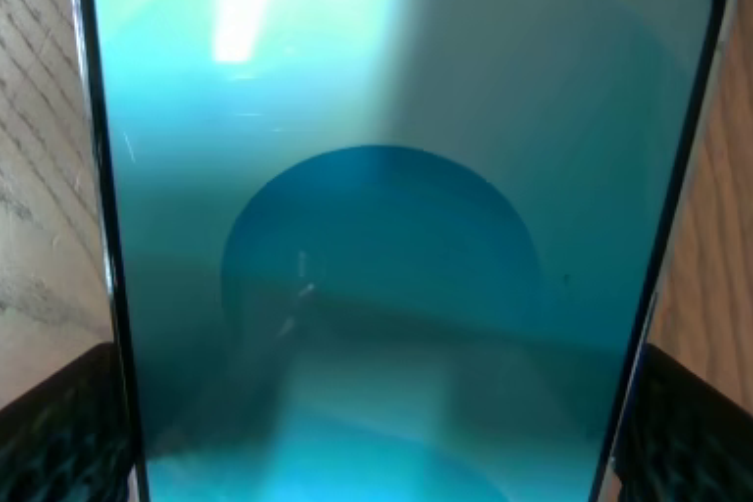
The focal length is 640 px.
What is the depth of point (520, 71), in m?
0.072
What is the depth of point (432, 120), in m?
0.075
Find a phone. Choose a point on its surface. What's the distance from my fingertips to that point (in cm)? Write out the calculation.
Where the fingertips would meet: at (359, 385), depth ≈ 9.5 cm
Phone: at (397, 81), depth ≈ 7.3 cm
Ahead = object depth − fingertip depth = 7.3 − 9.5 = -2.2 cm
Right of the fingertips ≈ 0.5 cm
Down from the fingertips ≈ -4.3 cm
Total distance = √(ahead² + right² + down²) = √((-2.2)² + 0.5² + (-4.3)²) = 4.9 cm
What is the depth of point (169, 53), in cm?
7.3
